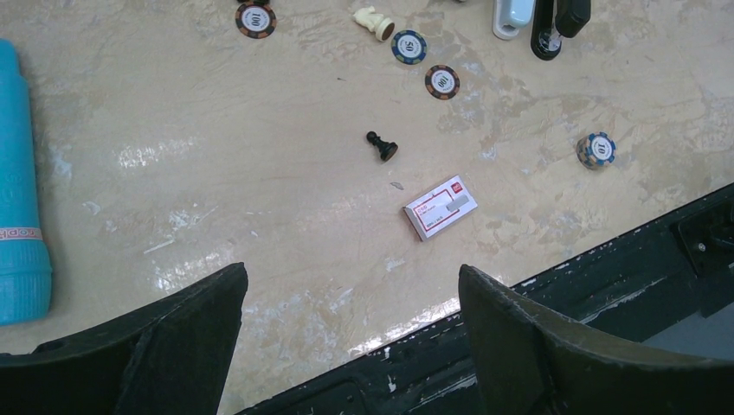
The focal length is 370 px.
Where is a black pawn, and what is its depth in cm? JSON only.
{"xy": [389, 147], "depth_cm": 36.4}
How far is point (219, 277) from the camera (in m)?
0.121
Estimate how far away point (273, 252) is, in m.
0.345
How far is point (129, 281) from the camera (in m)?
0.317
